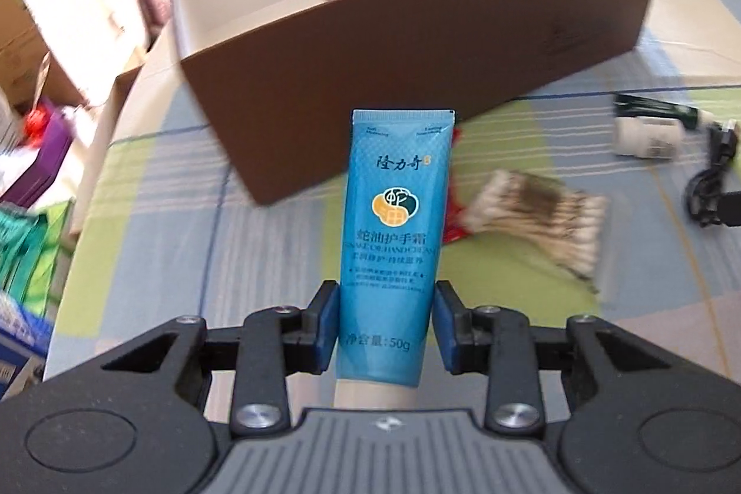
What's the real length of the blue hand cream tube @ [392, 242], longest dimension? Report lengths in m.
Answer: Approx. 0.084 m.
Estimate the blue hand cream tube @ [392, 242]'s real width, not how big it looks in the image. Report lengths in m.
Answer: Approx. 0.030 m.
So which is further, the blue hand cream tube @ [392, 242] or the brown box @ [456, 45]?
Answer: The brown box.
